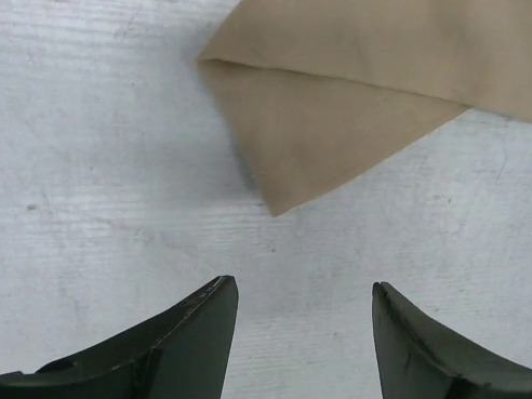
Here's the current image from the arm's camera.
Depth-wise, along the approach, the tan cloth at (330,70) lies in front of the fingers by 11 centimetres.
The TCP must translate sideways to align with the tan cloth, by 1 centimetre to the right.
